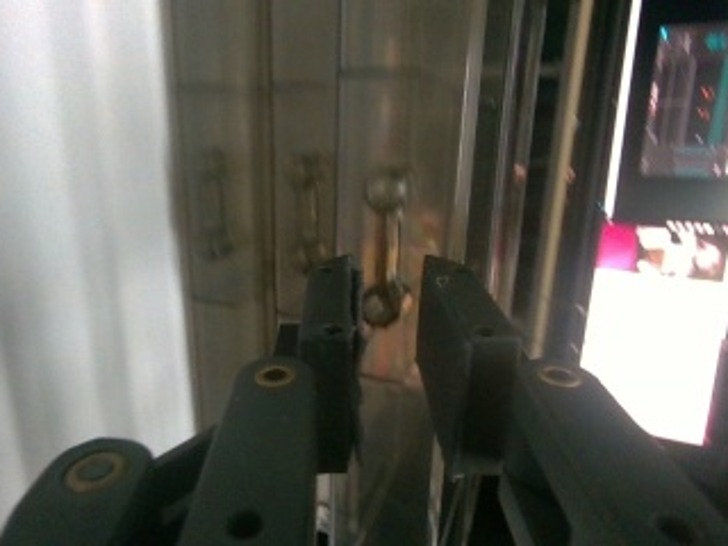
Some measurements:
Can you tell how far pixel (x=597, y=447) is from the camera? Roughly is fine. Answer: 2 inches
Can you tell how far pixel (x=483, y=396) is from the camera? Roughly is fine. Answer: 3 inches
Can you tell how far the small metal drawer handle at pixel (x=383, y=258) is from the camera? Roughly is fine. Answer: 5 inches
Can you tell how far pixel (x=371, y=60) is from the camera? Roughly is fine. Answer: 5 inches
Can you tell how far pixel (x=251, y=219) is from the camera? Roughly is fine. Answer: 6 inches
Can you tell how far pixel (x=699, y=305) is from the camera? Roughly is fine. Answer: 61 inches
